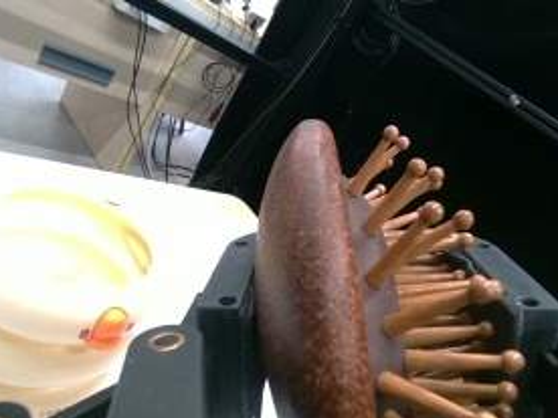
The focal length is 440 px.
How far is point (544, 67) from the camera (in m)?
1.096
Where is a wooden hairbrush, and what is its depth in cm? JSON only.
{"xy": [391, 416], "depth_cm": 7.8}
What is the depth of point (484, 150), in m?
1.198
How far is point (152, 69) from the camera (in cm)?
147.3
